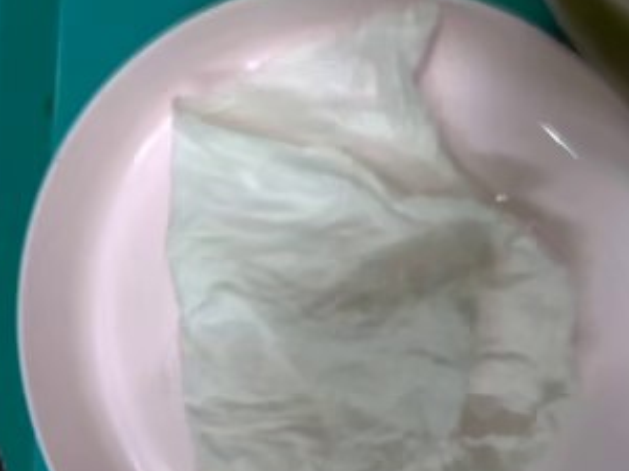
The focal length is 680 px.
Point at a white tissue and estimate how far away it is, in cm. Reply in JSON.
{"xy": [374, 298], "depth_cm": 16.8}
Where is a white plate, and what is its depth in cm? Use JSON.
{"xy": [602, 185], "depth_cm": 15.0}
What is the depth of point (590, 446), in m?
0.166
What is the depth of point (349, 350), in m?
0.171
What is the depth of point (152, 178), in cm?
19.0
